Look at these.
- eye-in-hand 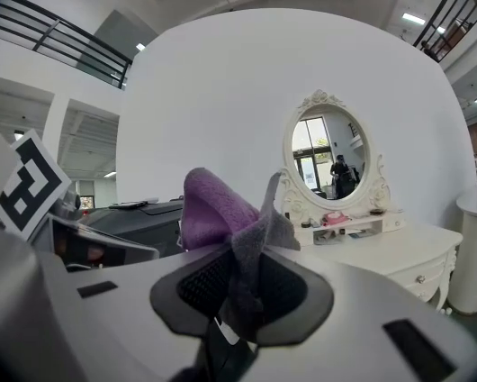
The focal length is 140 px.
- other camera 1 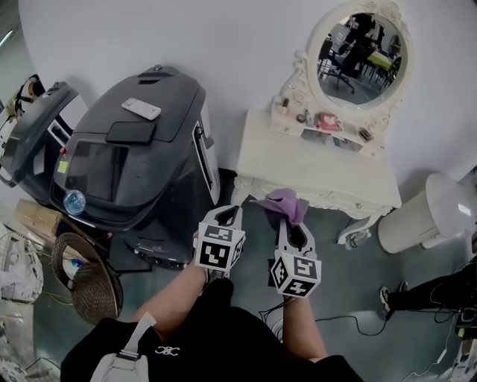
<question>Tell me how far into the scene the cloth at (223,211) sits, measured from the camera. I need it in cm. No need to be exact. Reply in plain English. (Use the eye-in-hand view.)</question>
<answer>Roughly 9 centimeters from the viewpoint.</answer>
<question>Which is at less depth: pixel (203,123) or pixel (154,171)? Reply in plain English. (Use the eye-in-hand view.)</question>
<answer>Should be pixel (203,123).</answer>
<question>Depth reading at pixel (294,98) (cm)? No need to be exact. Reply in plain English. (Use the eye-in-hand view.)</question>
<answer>Pixel (294,98) sits about 71 centimeters away.</answer>
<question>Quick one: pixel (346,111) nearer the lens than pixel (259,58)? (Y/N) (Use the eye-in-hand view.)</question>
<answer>Y</answer>
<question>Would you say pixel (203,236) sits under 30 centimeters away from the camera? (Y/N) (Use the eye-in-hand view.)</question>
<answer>Y</answer>
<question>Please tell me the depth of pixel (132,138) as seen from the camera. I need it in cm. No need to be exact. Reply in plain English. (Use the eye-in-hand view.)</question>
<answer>Looks like 121 centimeters.</answer>
